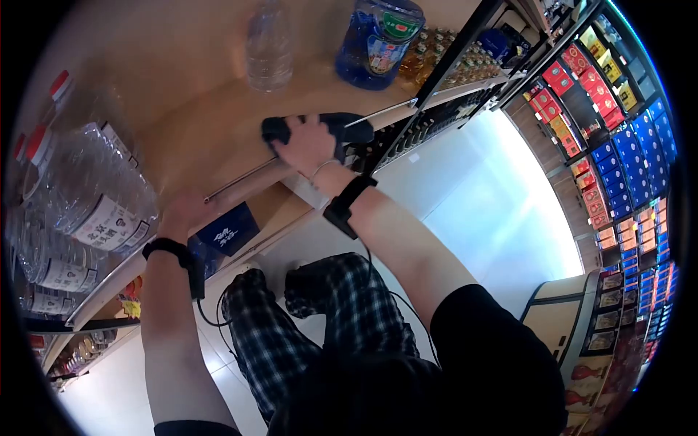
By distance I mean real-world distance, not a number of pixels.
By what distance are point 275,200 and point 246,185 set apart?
2.160 ft

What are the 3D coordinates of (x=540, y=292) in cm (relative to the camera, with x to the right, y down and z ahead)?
(177.6, 75.2, 133.3)

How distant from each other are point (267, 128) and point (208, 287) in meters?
0.712

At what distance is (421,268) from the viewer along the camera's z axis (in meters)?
0.263

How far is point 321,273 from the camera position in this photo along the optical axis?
0.651 metres

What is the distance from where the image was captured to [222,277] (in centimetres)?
78.6

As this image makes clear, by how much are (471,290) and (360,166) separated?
848mm

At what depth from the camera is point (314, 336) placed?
85.2 centimetres

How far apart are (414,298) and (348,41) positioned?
0.588m

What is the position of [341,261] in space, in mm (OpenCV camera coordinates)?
(-9, 142, 605)

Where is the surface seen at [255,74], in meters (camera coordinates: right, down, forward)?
(-0.227, -0.342, 0.454)

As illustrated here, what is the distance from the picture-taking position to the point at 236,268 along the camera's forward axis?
84.0 centimetres

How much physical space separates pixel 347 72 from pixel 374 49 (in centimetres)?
11.6

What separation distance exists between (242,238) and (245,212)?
157mm

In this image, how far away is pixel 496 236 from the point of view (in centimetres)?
142.0

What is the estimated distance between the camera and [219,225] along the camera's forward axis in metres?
0.566

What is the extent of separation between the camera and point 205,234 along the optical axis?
545mm

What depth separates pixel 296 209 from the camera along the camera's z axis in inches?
36.64
